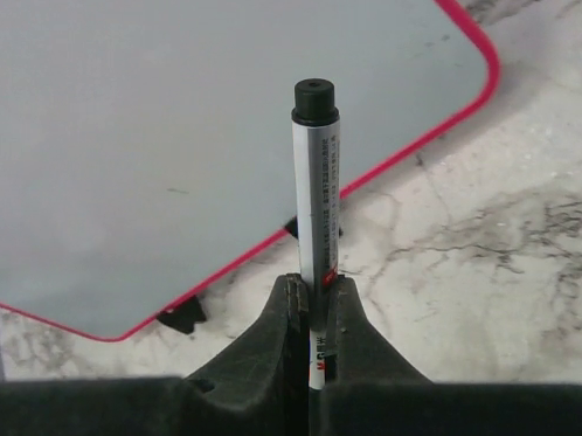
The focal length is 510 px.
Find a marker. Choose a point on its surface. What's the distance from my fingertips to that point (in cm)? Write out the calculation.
Where the fingertips would meet: at (323, 285), depth ≈ 14.9 cm
Marker: at (316, 112), depth ≈ 10.9 cm
Forward = object depth − fingertip depth = 10.9 − 14.9 = -4.0 cm
Right of the fingertips ≈ 0.0 cm
Down from the fingertips ≈ -4.2 cm
Distance = √(forward² + right² + down²) = √((-4.0)² + 0.0² + (-4.2)²) = 5.8 cm
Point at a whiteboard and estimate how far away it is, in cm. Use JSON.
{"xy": [75, 68], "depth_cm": 23.2}
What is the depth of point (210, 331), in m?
0.42
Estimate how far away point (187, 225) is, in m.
0.32
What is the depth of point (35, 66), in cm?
23.2
